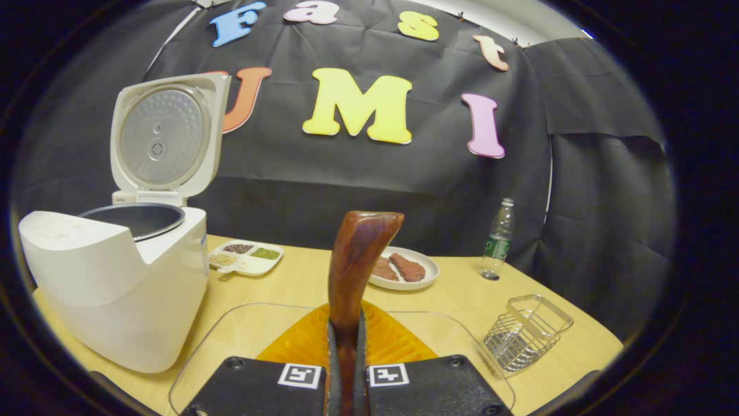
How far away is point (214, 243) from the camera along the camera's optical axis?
0.475 metres

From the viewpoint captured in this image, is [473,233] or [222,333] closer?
[222,333]

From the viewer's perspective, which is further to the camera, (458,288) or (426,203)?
(426,203)

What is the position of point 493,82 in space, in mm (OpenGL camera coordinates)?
(593, 652, -743)

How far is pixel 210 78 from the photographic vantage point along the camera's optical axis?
0.704ft

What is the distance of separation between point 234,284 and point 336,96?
0.686 m

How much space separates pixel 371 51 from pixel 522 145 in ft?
2.547

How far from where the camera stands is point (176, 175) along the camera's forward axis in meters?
0.244

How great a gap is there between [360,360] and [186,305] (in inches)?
8.46

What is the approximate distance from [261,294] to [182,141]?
0.316 meters

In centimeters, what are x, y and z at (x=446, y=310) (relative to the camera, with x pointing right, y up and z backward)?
(14.7, -21.0, -35.2)

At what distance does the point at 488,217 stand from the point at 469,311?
1.859ft

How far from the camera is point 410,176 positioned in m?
0.725

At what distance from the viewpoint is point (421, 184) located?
734mm

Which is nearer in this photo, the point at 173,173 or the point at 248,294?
the point at 173,173

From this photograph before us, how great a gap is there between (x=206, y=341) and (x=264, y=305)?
0.414 ft

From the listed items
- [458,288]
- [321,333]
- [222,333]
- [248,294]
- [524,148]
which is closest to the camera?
[321,333]

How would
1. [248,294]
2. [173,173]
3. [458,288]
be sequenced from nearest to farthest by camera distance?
1. [173,173]
2. [248,294]
3. [458,288]

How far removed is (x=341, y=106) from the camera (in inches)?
26.14

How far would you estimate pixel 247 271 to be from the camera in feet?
1.204

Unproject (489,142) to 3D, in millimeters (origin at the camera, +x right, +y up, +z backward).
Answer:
(480, 295, -753)

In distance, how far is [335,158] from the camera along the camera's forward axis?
67.3cm

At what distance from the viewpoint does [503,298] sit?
0.400m
